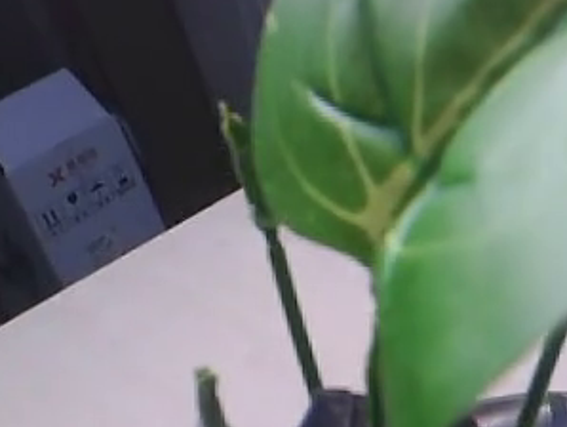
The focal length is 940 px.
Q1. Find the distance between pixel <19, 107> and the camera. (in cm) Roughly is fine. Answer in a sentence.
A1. Measured from the camera, pixel <19, 107> is 159 centimeters away.

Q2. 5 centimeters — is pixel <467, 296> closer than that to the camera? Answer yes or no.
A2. No.

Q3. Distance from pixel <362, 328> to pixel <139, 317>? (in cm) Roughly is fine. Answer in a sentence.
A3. Measured point to point, pixel <139, 317> and pixel <362, 328> are 20 centimeters apart.

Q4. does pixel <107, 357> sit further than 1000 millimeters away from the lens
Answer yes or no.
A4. No.

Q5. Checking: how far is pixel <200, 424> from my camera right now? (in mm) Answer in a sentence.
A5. The estimated depth of pixel <200, 424> from the camera is 615 millimeters.

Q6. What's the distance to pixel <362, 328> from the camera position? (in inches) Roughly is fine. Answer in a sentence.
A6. Pixel <362, 328> is at a depth of 26 inches.

